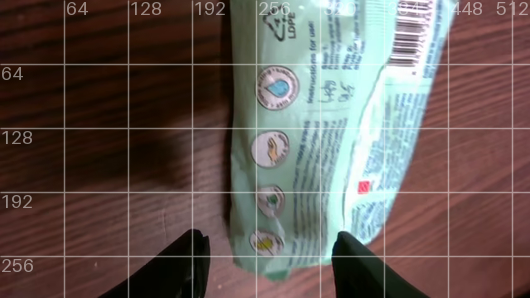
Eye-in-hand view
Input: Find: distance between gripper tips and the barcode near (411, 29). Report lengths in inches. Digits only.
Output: 3
